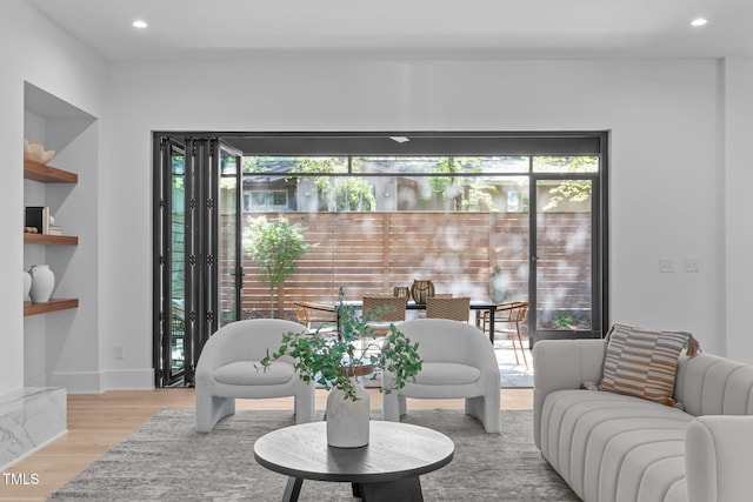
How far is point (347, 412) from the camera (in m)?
2.803
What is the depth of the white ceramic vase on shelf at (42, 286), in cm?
512.1
